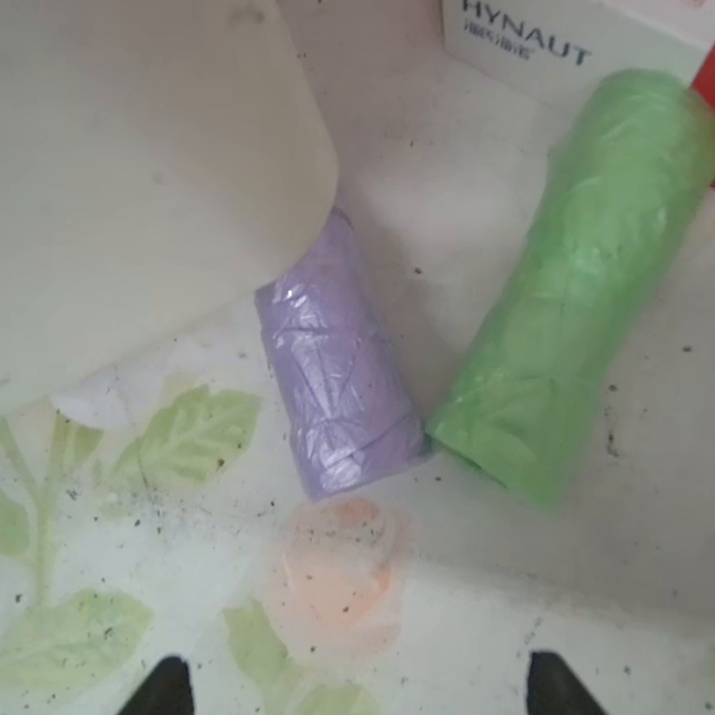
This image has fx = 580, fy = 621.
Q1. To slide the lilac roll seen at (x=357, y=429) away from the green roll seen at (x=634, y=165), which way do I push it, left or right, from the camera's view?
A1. Left

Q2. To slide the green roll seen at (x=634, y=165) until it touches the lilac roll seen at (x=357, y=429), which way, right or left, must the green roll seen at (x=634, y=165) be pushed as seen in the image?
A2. Left

